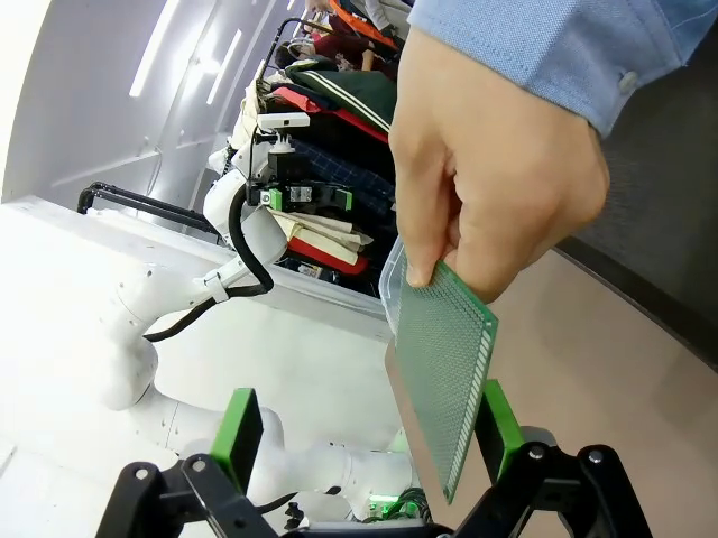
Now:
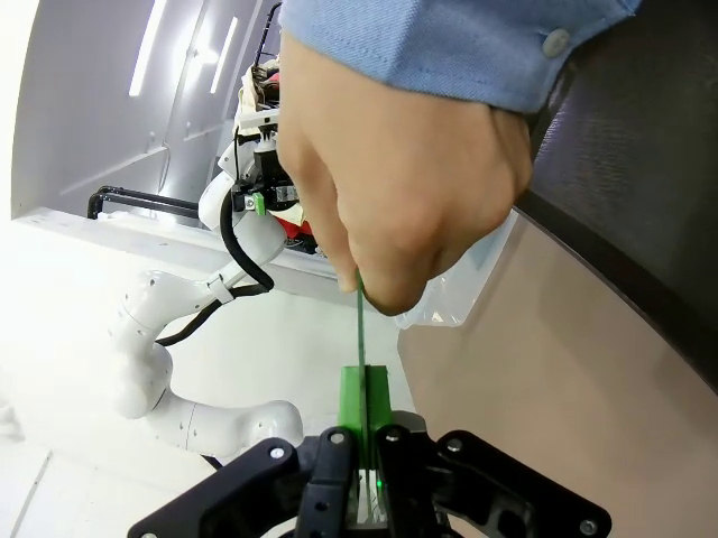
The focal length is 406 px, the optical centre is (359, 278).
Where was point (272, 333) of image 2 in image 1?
[251, 345]
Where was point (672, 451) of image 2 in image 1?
[668, 442]
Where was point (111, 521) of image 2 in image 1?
[73, 523]
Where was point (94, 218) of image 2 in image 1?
[84, 213]
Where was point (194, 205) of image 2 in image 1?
[184, 211]
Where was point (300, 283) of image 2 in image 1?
[282, 298]
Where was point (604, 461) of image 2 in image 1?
hidden
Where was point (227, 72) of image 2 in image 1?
[225, 84]
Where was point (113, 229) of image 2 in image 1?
[102, 225]
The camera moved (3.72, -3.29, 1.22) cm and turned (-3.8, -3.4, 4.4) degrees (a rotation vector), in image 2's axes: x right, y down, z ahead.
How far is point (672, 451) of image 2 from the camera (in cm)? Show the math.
Match in image 1: (668, 442)
Lens distortion: too large to triangulate
Depth ≈ 21.9 cm
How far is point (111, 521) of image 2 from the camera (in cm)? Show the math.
Match in image 1: (73, 523)
Lens distortion: too large to triangulate
Depth ≈ 207.9 cm
